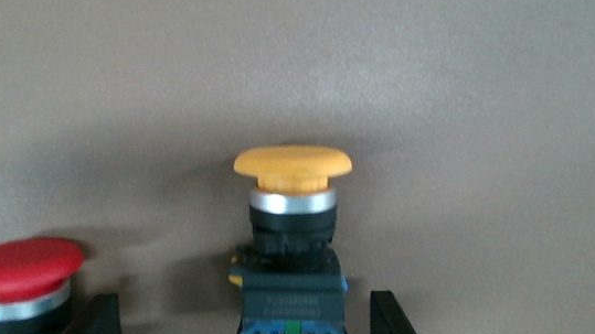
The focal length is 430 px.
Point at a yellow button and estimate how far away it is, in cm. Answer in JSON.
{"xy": [286, 170], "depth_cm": 14.0}
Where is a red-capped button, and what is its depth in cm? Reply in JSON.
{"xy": [17, 270], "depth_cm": 14.3}
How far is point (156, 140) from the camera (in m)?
0.168
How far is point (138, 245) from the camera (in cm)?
17.0
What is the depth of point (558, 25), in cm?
16.3
